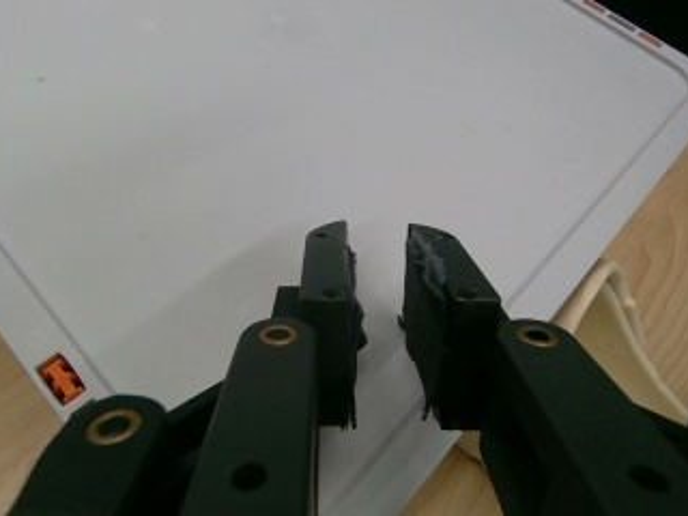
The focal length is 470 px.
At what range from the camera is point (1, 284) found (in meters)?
0.10

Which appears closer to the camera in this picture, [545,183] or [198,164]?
[198,164]

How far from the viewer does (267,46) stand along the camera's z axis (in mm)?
154

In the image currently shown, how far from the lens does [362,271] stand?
4.06 inches

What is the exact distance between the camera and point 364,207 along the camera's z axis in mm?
115

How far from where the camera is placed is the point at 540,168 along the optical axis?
14.6cm

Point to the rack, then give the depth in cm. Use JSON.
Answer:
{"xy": [198, 130], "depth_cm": 11.9}

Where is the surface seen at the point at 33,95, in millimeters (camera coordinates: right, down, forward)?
(-77, -40, 113)

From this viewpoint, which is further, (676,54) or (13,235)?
(676,54)

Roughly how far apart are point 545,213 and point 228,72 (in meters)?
0.10

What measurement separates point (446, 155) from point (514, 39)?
7.5 centimetres

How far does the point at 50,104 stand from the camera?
11.2 centimetres

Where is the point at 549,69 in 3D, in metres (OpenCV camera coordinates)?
(0.076, -0.070, 0.175)

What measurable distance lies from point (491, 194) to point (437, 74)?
5.3 centimetres

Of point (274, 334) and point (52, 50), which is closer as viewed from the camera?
point (274, 334)

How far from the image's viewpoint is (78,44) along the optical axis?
0.421ft

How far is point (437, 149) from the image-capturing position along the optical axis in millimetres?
143

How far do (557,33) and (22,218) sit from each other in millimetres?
198
